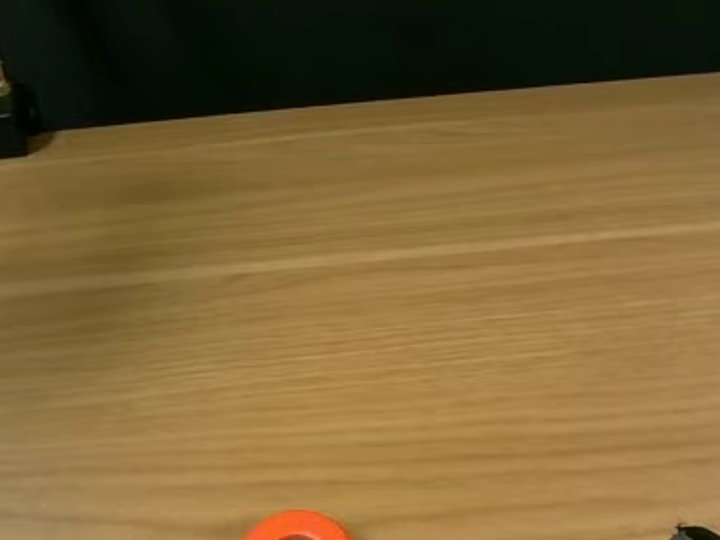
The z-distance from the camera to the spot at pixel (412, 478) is 11.3 inches.
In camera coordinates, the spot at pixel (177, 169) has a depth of 20.7 inches.
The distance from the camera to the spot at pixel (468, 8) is 26.5 inches.
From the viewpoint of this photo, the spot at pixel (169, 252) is 17.0 inches away.
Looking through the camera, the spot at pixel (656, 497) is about 10.9 inches away.
